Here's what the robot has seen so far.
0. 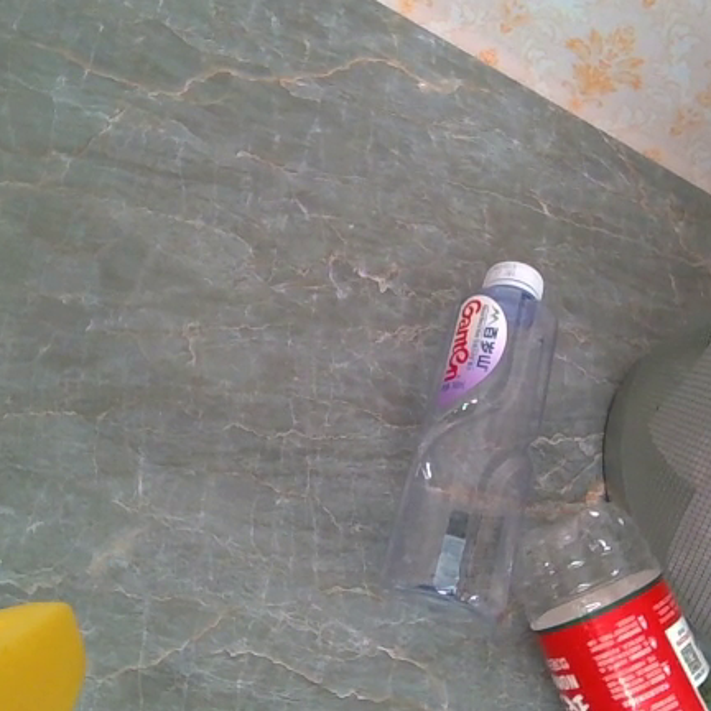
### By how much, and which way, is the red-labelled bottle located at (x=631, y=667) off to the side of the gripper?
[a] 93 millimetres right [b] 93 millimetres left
a

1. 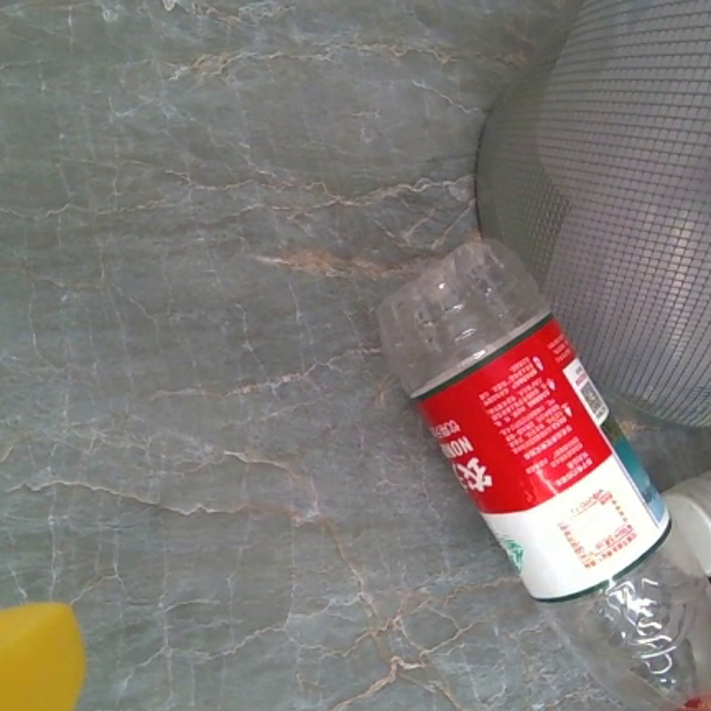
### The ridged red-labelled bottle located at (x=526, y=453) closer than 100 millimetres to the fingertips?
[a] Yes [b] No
b

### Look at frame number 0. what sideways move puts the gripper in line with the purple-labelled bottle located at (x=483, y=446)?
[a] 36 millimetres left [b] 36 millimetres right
b

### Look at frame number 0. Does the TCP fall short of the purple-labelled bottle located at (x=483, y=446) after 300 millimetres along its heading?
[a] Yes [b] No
b

